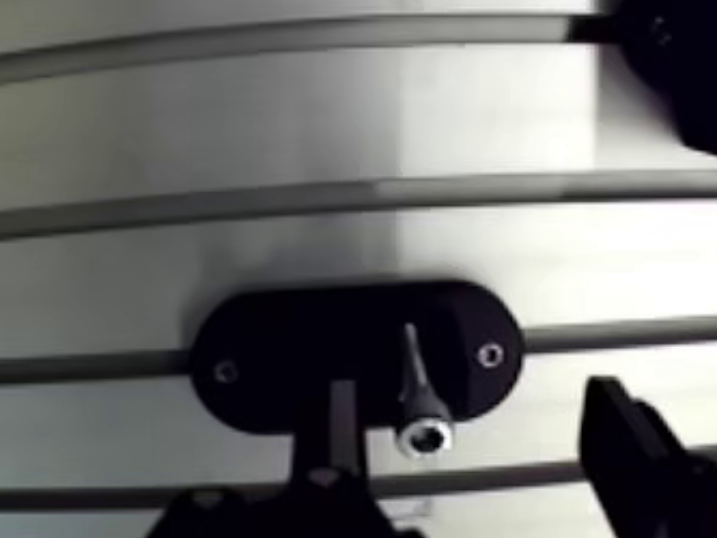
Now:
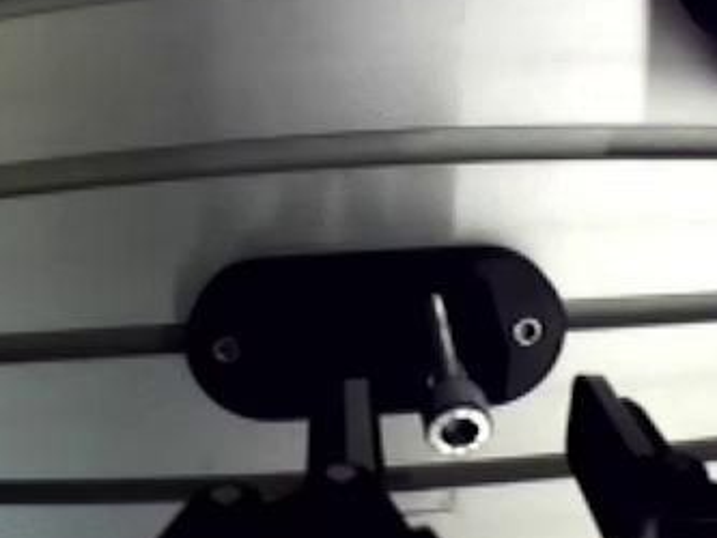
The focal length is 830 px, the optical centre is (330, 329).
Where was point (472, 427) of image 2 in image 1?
[438, 435]
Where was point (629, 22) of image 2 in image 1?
[580, 82]
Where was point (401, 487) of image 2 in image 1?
[386, 494]
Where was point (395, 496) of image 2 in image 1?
[381, 501]
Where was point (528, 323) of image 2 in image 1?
[491, 348]
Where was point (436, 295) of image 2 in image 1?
[409, 325]
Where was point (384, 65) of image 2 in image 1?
[361, 122]
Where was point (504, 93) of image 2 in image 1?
[468, 146]
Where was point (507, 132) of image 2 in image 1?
[471, 179]
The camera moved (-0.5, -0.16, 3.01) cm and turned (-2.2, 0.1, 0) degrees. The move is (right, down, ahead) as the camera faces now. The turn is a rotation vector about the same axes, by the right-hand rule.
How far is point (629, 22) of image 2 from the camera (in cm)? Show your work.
Same point in image 1: (580, 82)
Lens distortion: too large to triangulate
Depth: about 20.2 cm
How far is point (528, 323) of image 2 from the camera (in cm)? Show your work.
Same point in image 1: (491, 348)
Lens distortion: small
With the camera's turn undone = (491, 348) rotated by (2.2, -0.1, 0) degrees = (489, 316)
Parallax in x = 489 - 528 = -39 px
Pixels from centre = 489 - 330 = 159 px
Depth = (focal length * move right - pixels from centre * move ahead) / parallax = (830 * (-0.5) - 159 * 3.01) / (-39) = (-415 - 478.59) / (-39) = -893.59 / (-39) = 22.9 cm
